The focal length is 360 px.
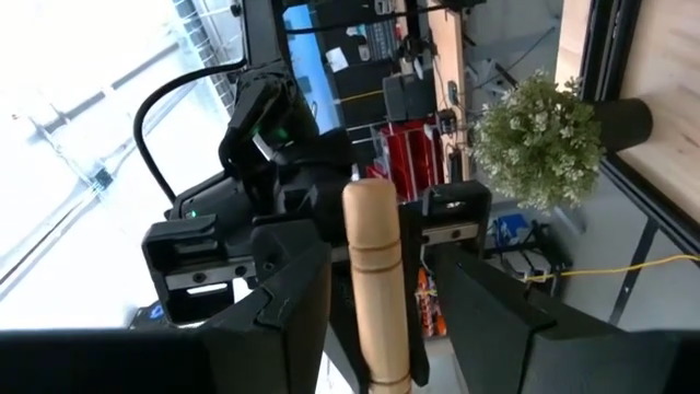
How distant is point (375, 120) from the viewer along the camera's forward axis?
510.3 centimetres

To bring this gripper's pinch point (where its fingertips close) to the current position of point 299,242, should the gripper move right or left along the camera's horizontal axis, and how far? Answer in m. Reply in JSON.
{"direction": "left", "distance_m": 0.034}

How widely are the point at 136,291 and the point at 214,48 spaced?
8.984 feet

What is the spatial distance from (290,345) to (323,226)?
0.12m

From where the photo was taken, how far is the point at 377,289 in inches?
4.33

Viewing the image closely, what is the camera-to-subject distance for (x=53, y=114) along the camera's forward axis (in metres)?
2.32

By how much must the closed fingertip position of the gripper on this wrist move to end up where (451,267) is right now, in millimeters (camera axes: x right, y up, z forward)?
(15, 2, -21)

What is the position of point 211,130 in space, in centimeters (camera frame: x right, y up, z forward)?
(-159.6, 78.5, 398.9)

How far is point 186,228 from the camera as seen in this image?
6.95 inches

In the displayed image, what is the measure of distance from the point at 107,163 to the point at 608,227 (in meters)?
3.48

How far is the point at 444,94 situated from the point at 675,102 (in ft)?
6.06

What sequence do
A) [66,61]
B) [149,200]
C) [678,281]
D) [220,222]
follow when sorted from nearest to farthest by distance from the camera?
[220,222], [678,281], [66,61], [149,200]

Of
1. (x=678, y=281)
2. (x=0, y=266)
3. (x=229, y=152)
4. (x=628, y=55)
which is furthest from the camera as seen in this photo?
(x=0, y=266)

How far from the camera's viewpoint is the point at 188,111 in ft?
12.04

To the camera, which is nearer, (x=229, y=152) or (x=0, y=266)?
(x=229, y=152)

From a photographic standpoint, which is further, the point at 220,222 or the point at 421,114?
the point at 421,114

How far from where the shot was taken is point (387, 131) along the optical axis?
500.1 cm

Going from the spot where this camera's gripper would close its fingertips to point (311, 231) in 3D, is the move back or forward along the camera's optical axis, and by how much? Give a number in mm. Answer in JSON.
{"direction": "forward", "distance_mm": 55}

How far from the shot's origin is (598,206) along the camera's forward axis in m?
2.18

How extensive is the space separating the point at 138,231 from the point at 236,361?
10.857 ft

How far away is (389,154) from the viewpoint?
512.5 cm

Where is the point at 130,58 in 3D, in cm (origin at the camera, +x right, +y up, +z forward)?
(-190.4, 121.4, 300.3)

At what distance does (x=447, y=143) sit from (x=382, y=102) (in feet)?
9.53

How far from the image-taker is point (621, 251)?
6.679 ft

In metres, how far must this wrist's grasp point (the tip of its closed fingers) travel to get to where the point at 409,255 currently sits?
0.06

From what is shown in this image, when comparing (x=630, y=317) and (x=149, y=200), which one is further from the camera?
(x=149, y=200)

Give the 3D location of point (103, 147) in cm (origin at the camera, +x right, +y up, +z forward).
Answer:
(-188.7, 40.1, 265.1)
